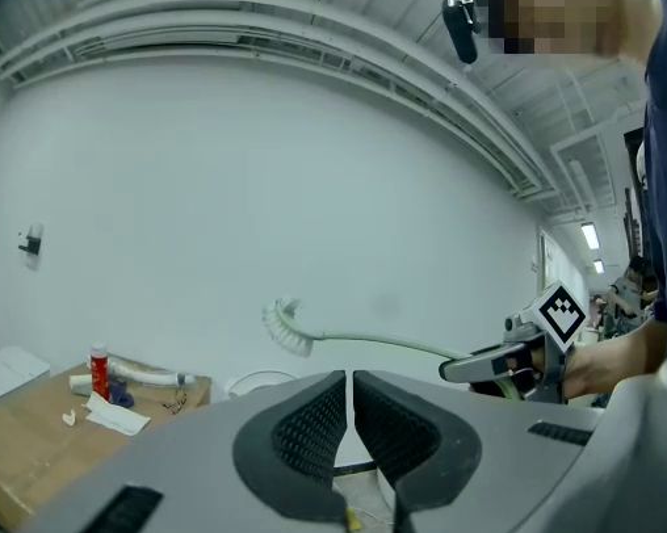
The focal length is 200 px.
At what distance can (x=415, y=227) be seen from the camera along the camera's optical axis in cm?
116.9

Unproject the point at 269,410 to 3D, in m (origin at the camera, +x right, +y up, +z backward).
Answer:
(-0.024, -0.053, -0.062)

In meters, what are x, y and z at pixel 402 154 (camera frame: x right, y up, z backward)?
(0.459, 0.770, -1.205)

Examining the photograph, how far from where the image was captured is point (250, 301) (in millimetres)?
856

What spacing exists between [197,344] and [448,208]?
1721mm

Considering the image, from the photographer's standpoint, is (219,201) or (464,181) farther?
(464,181)

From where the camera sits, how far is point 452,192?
1.320 meters

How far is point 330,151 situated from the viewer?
41.11 inches

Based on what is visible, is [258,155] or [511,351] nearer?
[511,351]

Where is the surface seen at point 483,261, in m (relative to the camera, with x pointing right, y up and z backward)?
(1.222, 0.048, -1.369)

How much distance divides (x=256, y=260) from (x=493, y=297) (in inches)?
70.64

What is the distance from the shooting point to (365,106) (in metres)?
1.160

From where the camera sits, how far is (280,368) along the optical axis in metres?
0.859

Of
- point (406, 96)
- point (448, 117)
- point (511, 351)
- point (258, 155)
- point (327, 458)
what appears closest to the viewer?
point (327, 458)

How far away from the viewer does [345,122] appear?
1.095m

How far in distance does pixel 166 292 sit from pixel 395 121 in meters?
1.739

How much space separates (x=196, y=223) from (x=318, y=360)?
2.852ft

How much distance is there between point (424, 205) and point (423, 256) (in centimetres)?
35.3

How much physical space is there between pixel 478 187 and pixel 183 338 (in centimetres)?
233.4

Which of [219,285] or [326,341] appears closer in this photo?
[219,285]

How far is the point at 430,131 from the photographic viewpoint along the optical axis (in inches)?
52.45

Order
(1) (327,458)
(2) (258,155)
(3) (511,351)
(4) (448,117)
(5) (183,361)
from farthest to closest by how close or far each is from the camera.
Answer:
1. (4) (448,117)
2. (2) (258,155)
3. (5) (183,361)
4. (3) (511,351)
5. (1) (327,458)

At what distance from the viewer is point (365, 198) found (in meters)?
1.082
